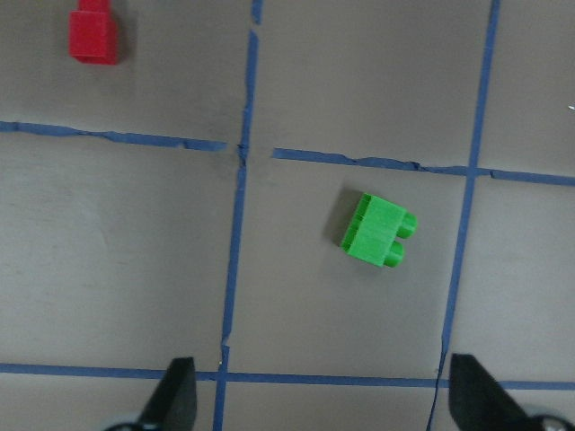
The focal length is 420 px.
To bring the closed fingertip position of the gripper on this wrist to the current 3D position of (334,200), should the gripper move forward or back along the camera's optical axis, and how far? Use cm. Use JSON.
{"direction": "forward", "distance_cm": 26.8}

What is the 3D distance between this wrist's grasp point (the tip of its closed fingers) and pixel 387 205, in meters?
0.263

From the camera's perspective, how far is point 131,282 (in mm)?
421

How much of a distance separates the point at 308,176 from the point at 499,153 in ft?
0.666

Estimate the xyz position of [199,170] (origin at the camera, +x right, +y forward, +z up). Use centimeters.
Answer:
(-8.8, 41.1, 4.5)

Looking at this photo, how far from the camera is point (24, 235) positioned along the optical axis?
1.328 ft

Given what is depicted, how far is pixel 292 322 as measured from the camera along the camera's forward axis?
0.444 meters

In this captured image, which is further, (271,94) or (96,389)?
(96,389)

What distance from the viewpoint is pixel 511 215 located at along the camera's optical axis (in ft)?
1.477

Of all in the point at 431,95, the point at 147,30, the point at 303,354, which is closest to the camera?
the point at 147,30

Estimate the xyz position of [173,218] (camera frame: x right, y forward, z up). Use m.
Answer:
(-0.115, 0.416, -0.003)

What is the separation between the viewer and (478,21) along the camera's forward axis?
1.361 feet

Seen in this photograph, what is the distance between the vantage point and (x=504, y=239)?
1.487ft

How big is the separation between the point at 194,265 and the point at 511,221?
34.0 cm

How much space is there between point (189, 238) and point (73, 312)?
0.457 feet

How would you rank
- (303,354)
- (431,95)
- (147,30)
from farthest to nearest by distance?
(303,354) > (431,95) > (147,30)

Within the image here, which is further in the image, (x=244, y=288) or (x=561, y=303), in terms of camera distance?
(x=561, y=303)

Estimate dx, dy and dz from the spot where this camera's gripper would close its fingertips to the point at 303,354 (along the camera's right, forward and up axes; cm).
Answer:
(0.3, 29.0, -9.2)

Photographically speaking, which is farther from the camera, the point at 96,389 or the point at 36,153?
the point at 96,389

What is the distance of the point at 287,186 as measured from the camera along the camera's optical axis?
1.382 feet

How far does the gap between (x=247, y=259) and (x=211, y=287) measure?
47mm

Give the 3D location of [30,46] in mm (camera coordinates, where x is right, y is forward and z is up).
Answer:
(-238, 381, 156)

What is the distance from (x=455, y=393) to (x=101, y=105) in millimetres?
382

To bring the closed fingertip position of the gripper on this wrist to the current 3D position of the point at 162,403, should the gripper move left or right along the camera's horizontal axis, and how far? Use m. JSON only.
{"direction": "left", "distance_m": 0.047}

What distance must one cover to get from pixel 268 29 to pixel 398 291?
11.73 inches

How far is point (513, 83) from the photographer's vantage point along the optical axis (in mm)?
429

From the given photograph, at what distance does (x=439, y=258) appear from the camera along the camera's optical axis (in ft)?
1.472
